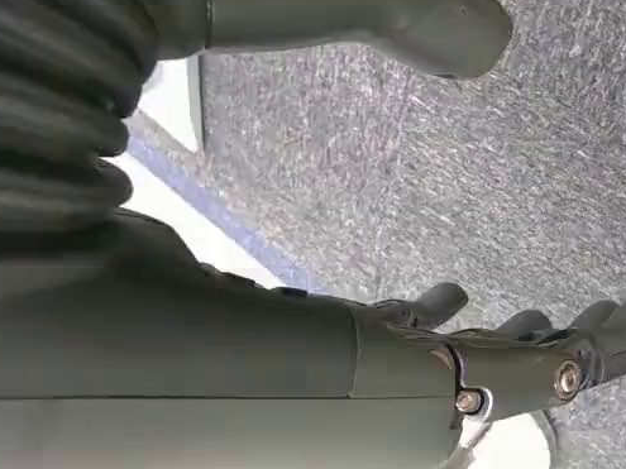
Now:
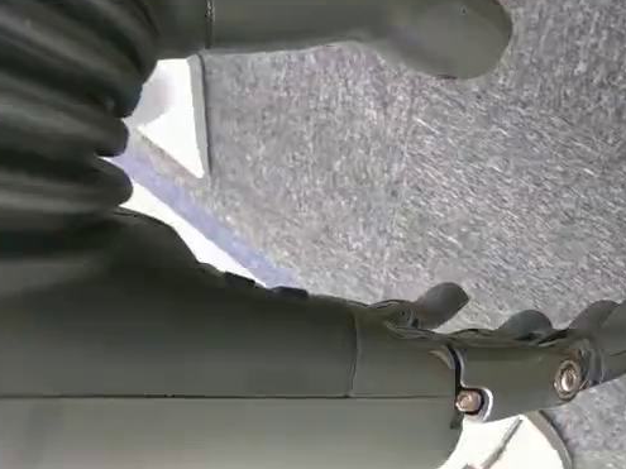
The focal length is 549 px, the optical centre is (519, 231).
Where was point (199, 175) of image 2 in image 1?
[193, 149]
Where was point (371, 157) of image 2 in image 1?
[366, 134]
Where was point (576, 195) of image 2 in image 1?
[568, 176]
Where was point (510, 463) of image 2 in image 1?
[495, 441]
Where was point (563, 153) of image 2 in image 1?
[556, 135]
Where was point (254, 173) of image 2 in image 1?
[249, 148]
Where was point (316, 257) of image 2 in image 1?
[309, 233]
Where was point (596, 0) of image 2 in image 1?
out of view
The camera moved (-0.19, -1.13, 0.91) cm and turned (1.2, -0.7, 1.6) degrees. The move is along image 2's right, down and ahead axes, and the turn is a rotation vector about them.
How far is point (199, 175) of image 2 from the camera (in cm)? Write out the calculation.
In image 1: (193, 149)
Lens distortion: small
With the camera's turn undone = (193, 149) rotated by (-1.2, 0.7, -1.6) degrees = (201, 170)
Parallax in y = 170 - 175 = -5 px, too small to triangulate
Depth by eye: about 110.8 cm
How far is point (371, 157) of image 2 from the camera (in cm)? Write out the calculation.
In image 1: (366, 134)
Lens distortion: small
With the camera's turn undone = (366, 134) rotated by (-1.2, 0.7, -1.6) degrees = (371, 150)
Parallax in y = 150 - 157 = -7 px, too small to triangulate
Depth by eye: about 83.4 cm
